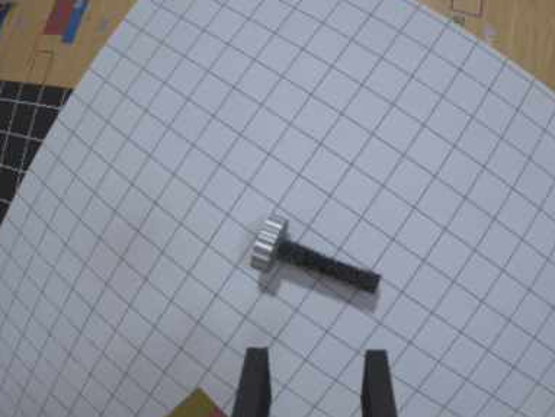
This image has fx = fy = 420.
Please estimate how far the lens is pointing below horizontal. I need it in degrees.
79
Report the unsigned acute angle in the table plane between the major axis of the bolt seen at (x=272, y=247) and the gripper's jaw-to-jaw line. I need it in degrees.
20
